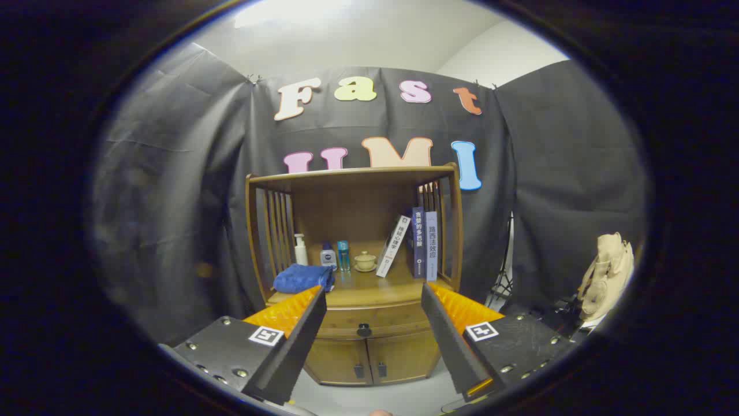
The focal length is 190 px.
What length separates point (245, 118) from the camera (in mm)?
732

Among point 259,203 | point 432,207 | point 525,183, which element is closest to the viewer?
point 432,207

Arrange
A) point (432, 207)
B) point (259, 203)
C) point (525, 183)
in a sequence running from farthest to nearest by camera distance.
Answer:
point (525, 183), point (259, 203), point (432, 207)

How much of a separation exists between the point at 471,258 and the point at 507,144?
0.906 m

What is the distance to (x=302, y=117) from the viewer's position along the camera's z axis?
2.705 ft

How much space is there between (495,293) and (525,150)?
1224 millimetres

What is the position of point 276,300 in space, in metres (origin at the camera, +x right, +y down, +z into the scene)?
(-0.271, 0.271, 0.426)

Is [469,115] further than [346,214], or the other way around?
[469,115]

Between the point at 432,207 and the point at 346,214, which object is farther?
the point at 346,214

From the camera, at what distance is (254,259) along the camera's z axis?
0.400 meters

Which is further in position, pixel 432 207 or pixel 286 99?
pixel 286 99

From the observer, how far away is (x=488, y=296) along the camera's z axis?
109.7 cm

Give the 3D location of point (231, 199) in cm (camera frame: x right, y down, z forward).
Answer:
(-68.5, -9.2, 71.4)

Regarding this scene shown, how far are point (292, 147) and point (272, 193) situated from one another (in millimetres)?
405

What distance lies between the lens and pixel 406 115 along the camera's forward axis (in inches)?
35.16

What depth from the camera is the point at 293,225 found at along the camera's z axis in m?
0.719

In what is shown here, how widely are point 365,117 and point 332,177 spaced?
24.06 inches

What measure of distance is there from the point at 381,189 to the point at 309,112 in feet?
2.085

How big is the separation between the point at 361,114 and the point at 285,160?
47.7 centimetres

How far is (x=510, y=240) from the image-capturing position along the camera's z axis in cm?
105.7

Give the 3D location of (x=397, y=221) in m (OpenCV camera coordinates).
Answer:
(0.083, 0.024, 0.676)

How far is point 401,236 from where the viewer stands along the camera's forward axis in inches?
24.40

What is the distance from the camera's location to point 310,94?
2.735ft
